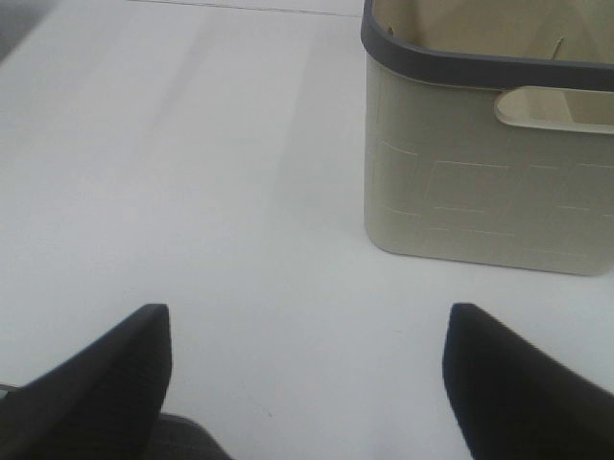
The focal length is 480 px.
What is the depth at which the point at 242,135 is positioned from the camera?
533 mm

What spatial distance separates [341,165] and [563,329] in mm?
250

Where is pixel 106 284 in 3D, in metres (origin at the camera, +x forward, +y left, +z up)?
(0.415, 0.172, -0.061)

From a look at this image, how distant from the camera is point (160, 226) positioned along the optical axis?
0.45m

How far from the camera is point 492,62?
0.26m

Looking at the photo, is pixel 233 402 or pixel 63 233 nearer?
pixel 233 402

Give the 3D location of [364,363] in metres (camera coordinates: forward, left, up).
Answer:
(0.367, -0.043, -0.115)

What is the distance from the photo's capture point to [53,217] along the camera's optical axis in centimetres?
46.2

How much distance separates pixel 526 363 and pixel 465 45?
60.4 cm

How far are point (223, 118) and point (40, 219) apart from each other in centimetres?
21.5

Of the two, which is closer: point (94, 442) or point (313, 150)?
point (94, 442)

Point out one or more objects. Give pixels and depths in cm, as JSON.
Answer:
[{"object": "beige basket", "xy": [480, 183], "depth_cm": 33.3}]

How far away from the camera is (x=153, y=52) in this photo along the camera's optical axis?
63.6 cm

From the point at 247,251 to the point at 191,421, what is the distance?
14.8cm

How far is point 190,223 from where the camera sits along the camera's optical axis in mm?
455

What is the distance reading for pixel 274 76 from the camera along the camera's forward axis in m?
0.60

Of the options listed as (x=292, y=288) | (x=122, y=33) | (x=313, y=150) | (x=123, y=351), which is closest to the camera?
(x=123, y=351)

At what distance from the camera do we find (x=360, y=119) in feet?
1.80
